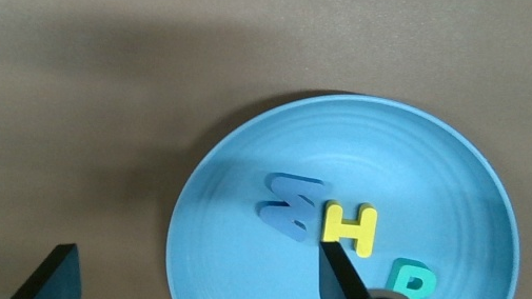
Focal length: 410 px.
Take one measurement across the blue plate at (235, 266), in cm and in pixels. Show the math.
Real size: about 18.9 cm
Edge pixels: (166, 246), (505, 193)
Size in the image = sqrt((505 - 166)^2 + (246 - 193)^2) = 343 px
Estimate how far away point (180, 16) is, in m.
0.239
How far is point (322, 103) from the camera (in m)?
0.220
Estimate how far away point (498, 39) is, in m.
0.232
